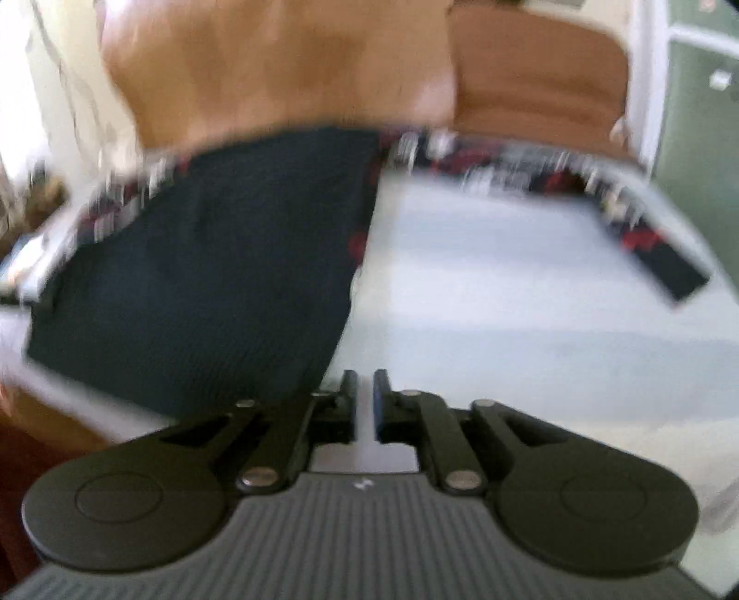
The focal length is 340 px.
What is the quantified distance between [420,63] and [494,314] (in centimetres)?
42.3

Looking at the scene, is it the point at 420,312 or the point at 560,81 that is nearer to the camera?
the point at 420,312

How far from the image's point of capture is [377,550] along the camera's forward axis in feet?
0.133

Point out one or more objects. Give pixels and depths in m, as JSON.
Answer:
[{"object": "striped bed", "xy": [531, 296], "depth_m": 0.189}]

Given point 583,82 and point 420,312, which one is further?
point 583,82

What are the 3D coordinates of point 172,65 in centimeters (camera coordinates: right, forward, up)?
(-36.5, 43.2, 44.7)

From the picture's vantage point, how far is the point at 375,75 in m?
0.437

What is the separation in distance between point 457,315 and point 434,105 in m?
0.406

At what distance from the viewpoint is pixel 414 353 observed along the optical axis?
0.174 meters

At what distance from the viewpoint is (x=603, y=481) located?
0.049 metres

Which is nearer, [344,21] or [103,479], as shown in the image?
[103,479]

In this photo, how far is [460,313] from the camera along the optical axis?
0.612 feet

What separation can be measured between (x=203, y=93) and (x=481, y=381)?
64.6cm

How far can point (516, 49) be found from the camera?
35.7 cm

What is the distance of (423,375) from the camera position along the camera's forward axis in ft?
0.540

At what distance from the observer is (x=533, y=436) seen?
0.236 ft

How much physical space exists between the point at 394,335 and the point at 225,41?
572 mm

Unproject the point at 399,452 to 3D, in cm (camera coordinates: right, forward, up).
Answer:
(1.2, 13.1, -5.9)
